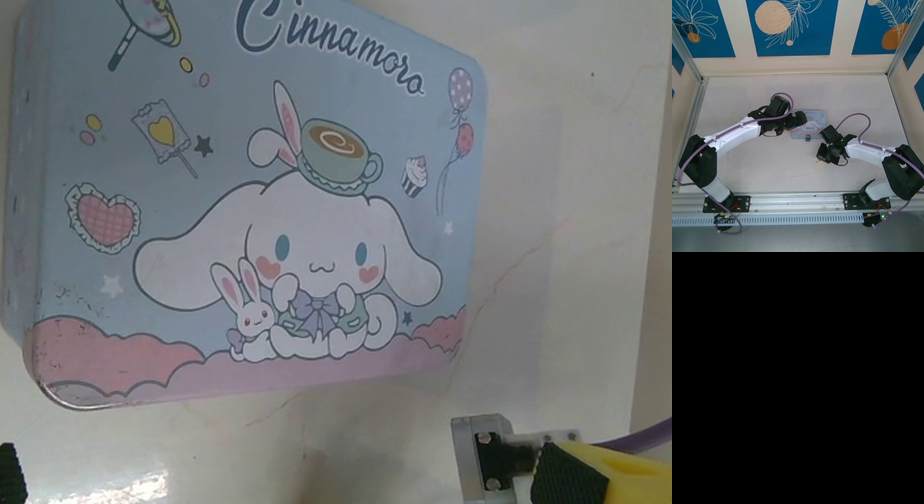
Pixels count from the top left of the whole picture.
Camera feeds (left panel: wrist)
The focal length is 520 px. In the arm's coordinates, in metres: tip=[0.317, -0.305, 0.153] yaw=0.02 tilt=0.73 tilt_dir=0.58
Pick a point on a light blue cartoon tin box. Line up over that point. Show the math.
Light blue cartoon tin box: pixel (238, 186)
Where the gripper would land: (141, 392)
Error right in the picture ≈ 0.031 m
Error up in the picture ≈ 0.056 m
Picture right, in the arm's axes = (cos(yaw), sin(yaw)) = (cos(0.02), sin(0.02)) = (1.000, 0.020)
Picture up, in the arm's axes = (-sin(yaw), cos(yaw)) = (-0.020, 1.000)
Move = error right · picture right + error up · picture up = 0.031 · (1.000, 0.020) + 0.056 · (-0.020, 1.000) = (0.030, 0.057) m
Goal = tip + move = (0.317, -0.305) + (0.030, 0.057) = (0.347, -0.248) m
Distance to move = √(0.030² + 0.057²) = 0.064 m
Lined up already (within 0.02 m)? 0.064 ≥ 0.02, so no
